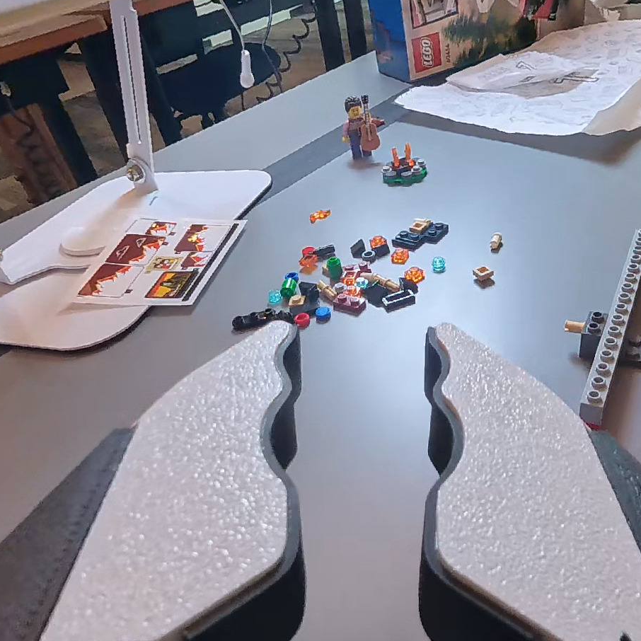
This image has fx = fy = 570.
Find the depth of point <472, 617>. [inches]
Estimated at 2.6 inches.

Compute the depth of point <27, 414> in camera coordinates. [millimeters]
I'd estimate 284 millimeters.

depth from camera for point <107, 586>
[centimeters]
I'd estimate 6.8 centimeters.

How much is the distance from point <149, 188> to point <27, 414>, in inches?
They're about 9.4 inches apart.

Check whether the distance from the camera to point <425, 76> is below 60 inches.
Yes

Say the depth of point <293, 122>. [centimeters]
The depth is 57.0 centimeters.

